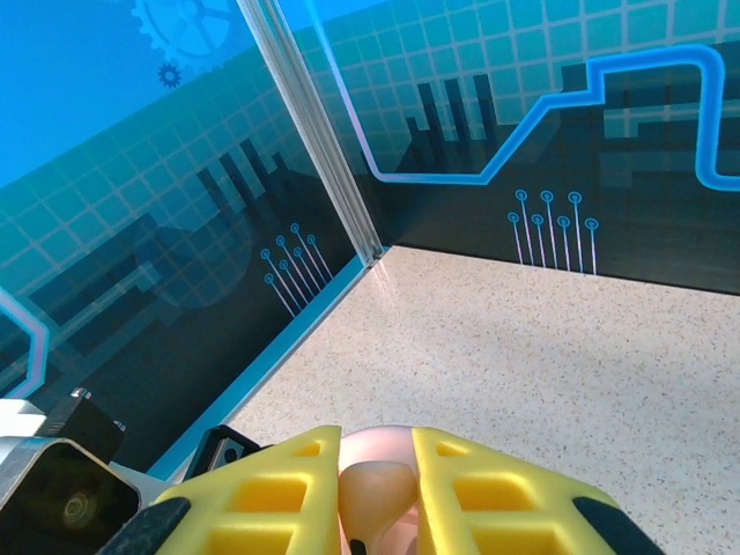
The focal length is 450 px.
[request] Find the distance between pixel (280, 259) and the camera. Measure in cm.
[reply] About 79.3 cm
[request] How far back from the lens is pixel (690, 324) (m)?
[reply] About 0.527 m
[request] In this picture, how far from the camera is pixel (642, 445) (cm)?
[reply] About 44.4 cm
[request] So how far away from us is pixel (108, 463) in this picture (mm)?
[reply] About 141 mm
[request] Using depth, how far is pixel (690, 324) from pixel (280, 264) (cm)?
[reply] About 60.4 cm
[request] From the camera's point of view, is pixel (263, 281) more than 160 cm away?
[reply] Nope
